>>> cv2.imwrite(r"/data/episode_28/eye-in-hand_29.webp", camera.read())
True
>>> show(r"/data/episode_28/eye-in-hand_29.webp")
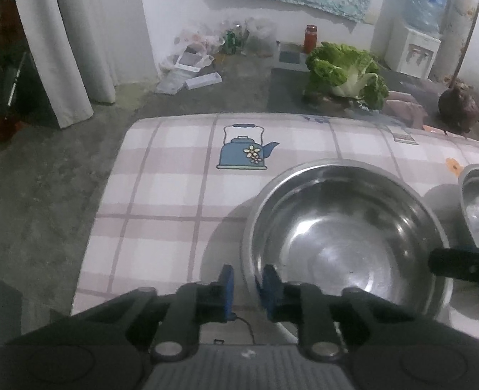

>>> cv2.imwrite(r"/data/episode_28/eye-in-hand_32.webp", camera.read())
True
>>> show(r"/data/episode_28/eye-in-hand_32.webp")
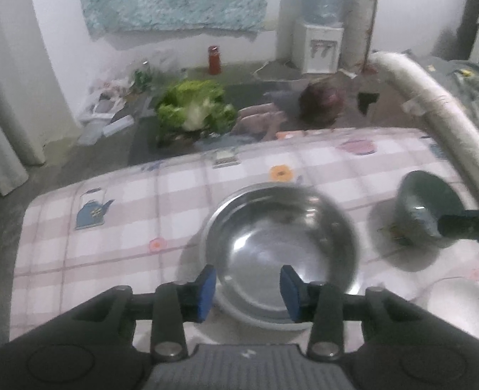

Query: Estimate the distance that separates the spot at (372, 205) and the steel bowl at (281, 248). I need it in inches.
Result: 6.0
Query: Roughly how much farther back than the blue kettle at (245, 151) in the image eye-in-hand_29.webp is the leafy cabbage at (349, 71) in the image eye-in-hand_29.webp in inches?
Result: 4.4
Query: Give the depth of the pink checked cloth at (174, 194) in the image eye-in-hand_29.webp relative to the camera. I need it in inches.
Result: 10.2
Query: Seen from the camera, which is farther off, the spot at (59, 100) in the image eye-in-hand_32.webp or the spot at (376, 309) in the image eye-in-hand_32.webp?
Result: spot at (59, 100) in the image eye-in-hand_32.webp
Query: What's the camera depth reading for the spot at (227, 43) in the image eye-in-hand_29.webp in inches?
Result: 57.5
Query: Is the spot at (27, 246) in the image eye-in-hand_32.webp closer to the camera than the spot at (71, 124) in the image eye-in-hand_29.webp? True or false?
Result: True.
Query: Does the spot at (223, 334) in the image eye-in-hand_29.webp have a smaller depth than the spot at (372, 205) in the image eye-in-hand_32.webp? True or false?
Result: True.
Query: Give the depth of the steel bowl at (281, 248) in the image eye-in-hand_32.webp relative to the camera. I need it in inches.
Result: 11.8
